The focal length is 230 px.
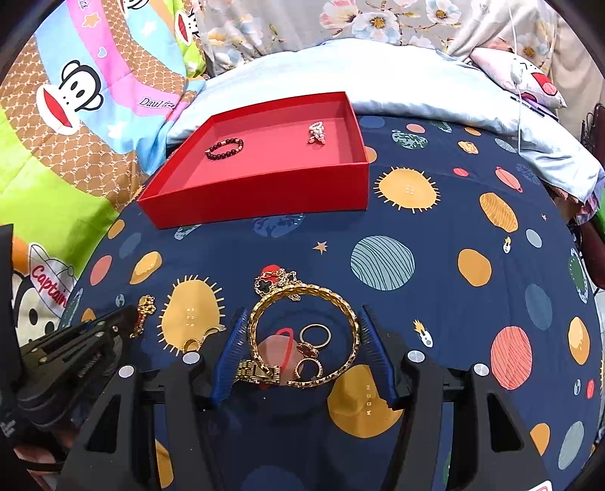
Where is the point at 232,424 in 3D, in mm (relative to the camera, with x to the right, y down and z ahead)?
(-47, 111, 118)

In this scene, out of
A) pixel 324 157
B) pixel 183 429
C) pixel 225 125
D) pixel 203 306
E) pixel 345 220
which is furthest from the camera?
pixel 225 125

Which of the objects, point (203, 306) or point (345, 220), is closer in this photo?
point (203, 306)

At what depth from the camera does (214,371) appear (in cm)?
7.0

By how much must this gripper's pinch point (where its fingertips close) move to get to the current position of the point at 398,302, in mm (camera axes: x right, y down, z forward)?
(65, -3, 22)

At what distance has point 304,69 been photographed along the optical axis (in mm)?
537

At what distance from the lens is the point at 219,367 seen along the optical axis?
2.84 inches

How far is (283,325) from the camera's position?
157mm

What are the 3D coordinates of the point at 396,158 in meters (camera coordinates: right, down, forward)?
(0.111, -0.114, 0.248)

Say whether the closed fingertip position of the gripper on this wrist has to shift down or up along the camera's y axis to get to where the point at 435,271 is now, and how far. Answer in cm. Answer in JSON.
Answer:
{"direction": "up", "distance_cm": 2.3}

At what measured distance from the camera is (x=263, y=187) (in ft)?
0.620

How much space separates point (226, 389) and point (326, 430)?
0.260ft

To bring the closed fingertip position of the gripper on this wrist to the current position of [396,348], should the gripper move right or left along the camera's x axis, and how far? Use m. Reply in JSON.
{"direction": "right", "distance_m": 0.035}

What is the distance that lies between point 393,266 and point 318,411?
116 mm

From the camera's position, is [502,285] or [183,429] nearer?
[183,429]

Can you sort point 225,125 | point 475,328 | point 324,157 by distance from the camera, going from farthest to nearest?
point 225,125 → point 324,157 → point 475,328

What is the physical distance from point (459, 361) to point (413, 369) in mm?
86

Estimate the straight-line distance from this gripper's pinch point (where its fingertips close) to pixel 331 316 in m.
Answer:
0.032

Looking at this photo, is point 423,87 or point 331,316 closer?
point 331,316

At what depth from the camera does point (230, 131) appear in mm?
367

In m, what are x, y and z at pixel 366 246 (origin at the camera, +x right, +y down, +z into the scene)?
(0.050, -0.006, 0.182)

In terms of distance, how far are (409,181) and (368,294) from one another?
0.138m

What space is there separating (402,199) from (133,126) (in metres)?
0.561

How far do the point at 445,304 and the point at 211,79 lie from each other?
3.278ft

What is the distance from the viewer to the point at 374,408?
0.113 metres

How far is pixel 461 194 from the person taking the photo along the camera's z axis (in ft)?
0.659

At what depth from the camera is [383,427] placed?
0.343ft
